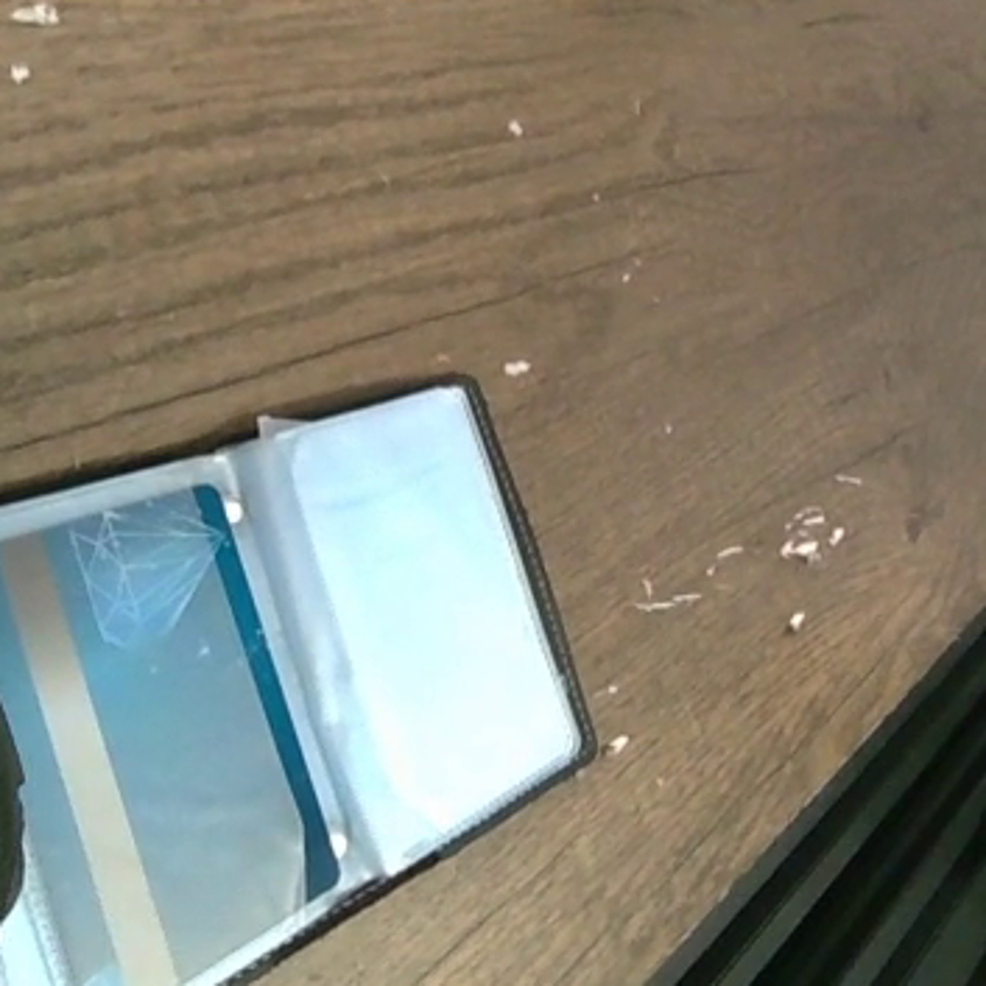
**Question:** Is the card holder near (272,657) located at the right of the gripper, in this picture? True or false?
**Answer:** false

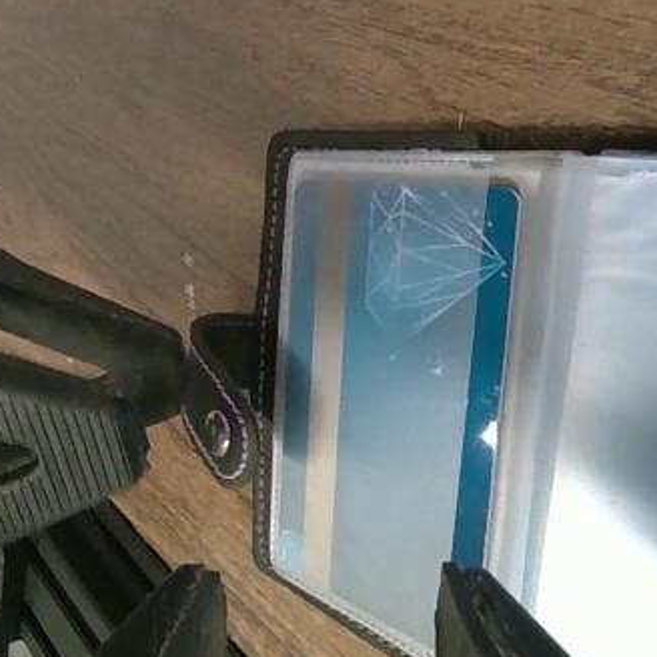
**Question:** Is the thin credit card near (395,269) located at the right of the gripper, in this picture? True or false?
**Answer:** true

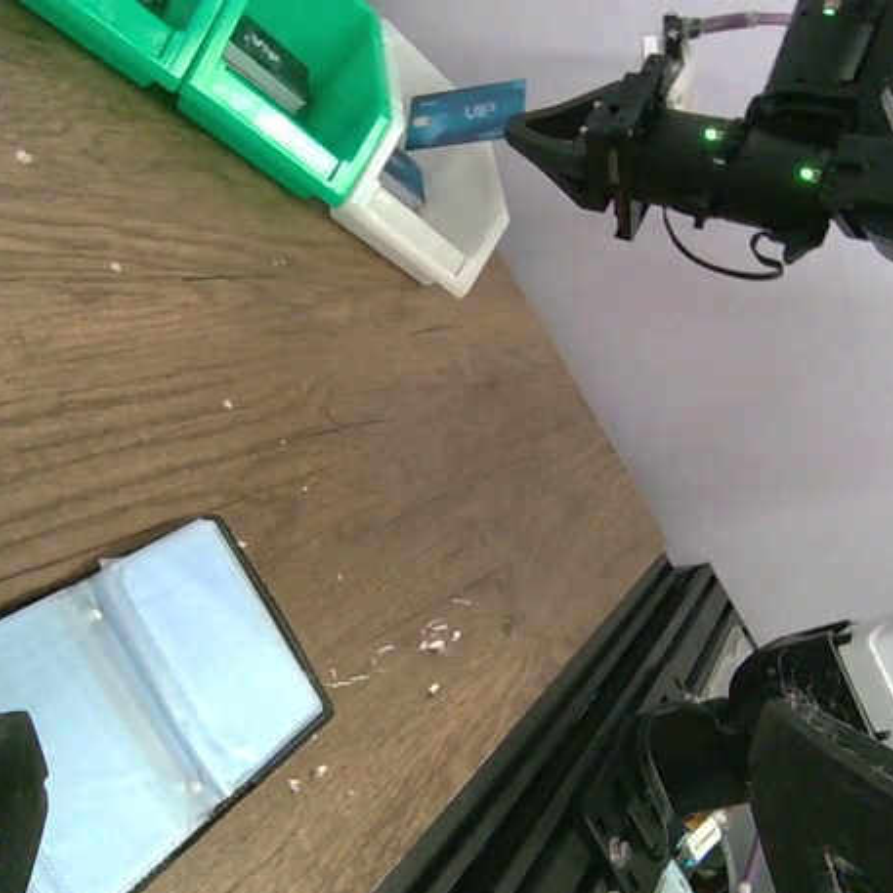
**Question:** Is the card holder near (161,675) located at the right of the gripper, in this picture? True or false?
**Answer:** false

